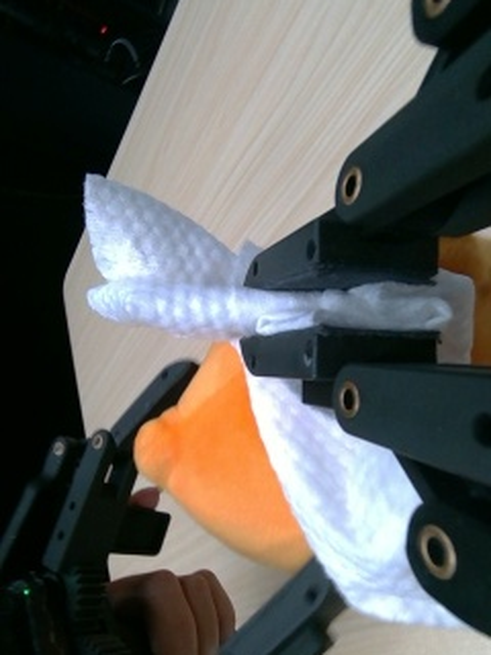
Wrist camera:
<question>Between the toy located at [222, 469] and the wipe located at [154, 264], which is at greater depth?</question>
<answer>Of the toy located at [222, 469] and the wipe located at [154, 264], the one sitting further away is the toy.</answer>
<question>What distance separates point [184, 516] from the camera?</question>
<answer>Measured from the camera, point [184, 516] is 14.2in away.</answer>
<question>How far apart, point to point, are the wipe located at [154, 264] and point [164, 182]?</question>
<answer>From the wipe located at [154, 264] to point [164, 182] it is 14.8in.</answer>
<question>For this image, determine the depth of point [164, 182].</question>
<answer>The z-distance from the camera to point [164, 182] is 17.8in.</answer>
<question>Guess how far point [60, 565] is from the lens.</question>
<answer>The camera is separated from point [60, 565] by 5.5in.</answer>
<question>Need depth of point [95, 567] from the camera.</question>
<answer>From the viewpoint of this photo, point [95, 567] is 5.8in away.</answer>
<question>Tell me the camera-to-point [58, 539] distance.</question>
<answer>The estimated depth of point [58, 539] from the camera is 5.8in.</answer>
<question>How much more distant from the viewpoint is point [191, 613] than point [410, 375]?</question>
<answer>Relative to point [410, 375], point [191, 613] is further back by 4.5in.</answer>
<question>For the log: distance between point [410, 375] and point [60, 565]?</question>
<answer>In the real scene, point [410, 375] and point [60, 565] are separated by 5.5in, point to point.</answer>
